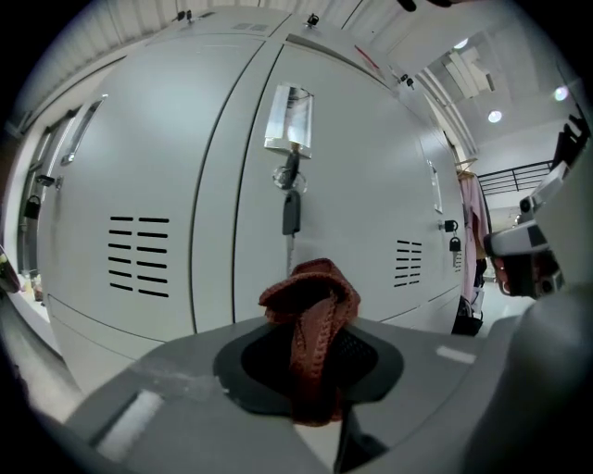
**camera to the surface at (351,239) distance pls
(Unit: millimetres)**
133 mm.

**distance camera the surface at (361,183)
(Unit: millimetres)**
138 mm.

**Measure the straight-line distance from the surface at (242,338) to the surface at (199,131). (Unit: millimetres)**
158 mm.

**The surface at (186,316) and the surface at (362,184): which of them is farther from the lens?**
The surface at (362,184).

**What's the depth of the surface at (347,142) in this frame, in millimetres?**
134 mm.

